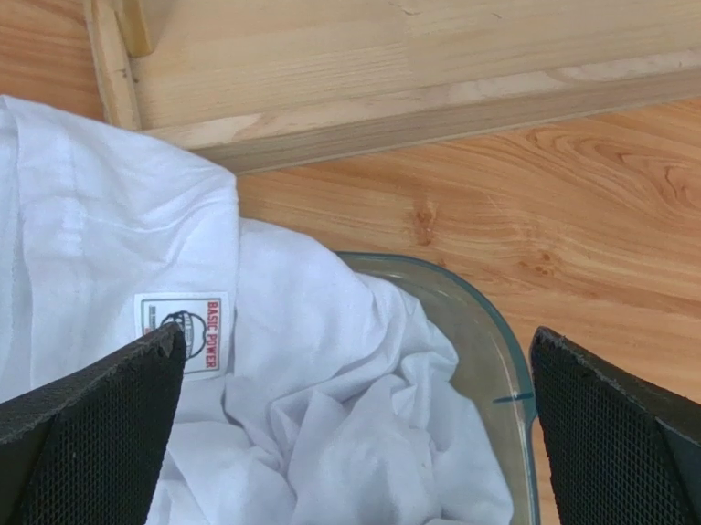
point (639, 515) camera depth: 89 millimetres
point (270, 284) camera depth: 279 millimetres
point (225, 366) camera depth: 267 millimetres
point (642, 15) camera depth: 488 millimetres
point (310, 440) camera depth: 255 millimetres
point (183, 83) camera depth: 401 millimetres
